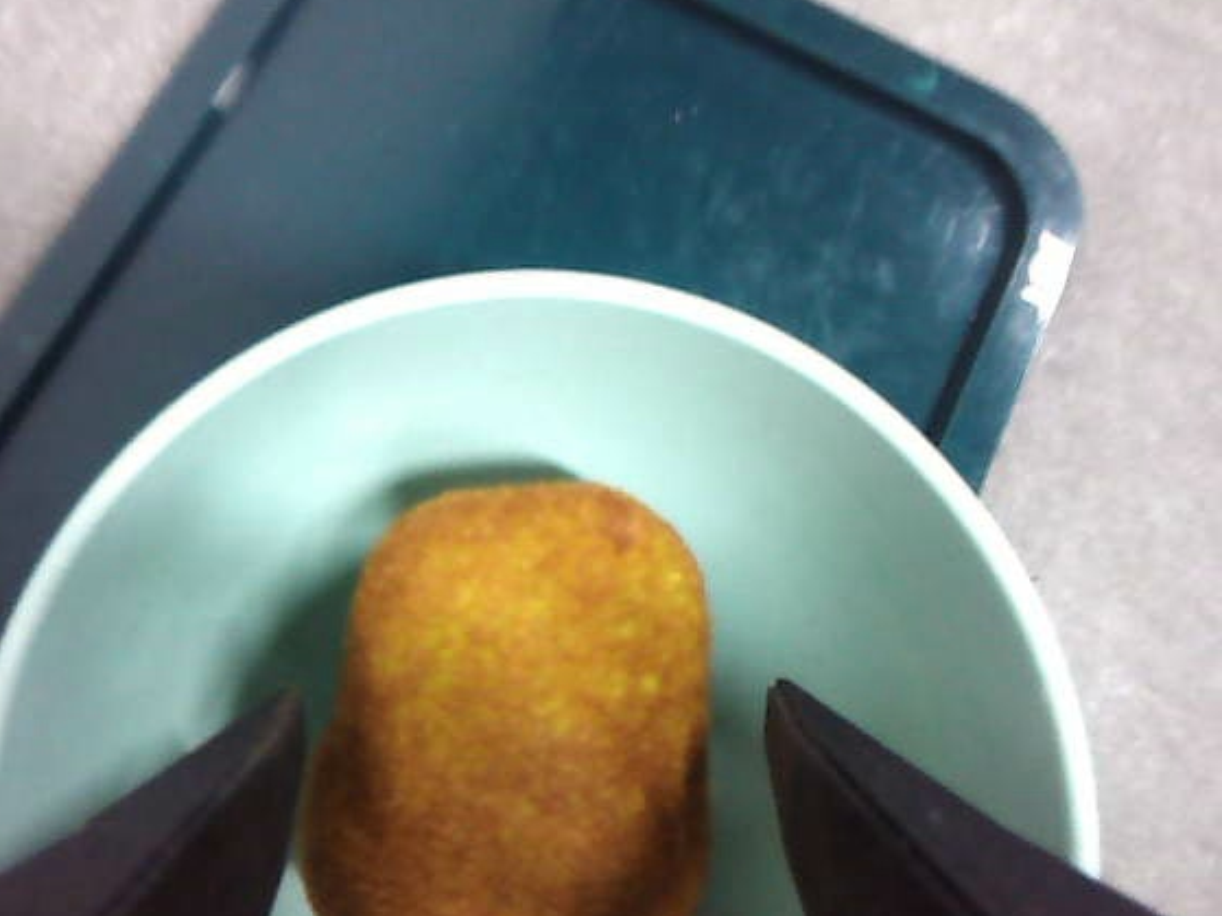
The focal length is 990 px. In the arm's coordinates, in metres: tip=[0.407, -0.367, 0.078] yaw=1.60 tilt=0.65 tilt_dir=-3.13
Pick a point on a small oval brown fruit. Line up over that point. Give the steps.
Small oval brown fruit: pixel (510, 737)
Where the gripper would land: (547, 714)
Error right in the image ≈ -0.004 m
Error up in the image ≈ -0.003 m
Image right, in the arm's axes = (cos(yaw), sin(yaw)) = (cos(1.60), sin(1.60)) = (-0.029, 1.000)
Image up, in the arm's axes = (-sin(yaw), cos(yaw)) = (-1.000, -0.029)
Move = error right × image right + error up × image up = -0.004 × (-0.029, 1.000) + (-0.003) × (-1.000, -0.029) = (0.003, -0.004) m
New position = tip + move = (0.407, -0.367) + (0.003, -0.004) = (0.410, -0.371) m
Length of the move = √(0.003² + (-0.004)²) = 0.005 m
Lined up already (within 0.02 m)? 0.005 < 0.02, so yes
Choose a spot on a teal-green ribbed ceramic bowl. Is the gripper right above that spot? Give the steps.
Teal-green ribbed ceramic bowl: pixel (871, 521)
Where the gripper would land: (547, 714)
Error right in the image ≈ 0.042 m
Error up in the image ≈ 0.024 m
Image right, in the arm's axes = (cos(yaw), sin(yaw)) = (cos(1.60), sin(1.60)) = (-0.029, 1.000)
Image up, in the arm's axes = (-sin(yaw), cos(yaw)) = (-1.000, -0.029)
Move = error right × image right + error up × image up = 0.042 × (-0.029, 1.000) + 0.024 × (-1.000, -0.029) = (-0.025, 0.041) m
New position = tip + move = (0.407, -0.367) + (-0.025, 0.041) = (0.382, -0.326) m
Length of the move = √((-0.025)² + 0.041²) = 0.048 m
Lined up (within 0.02 m)? 0.048 ≥ 0.02, so no
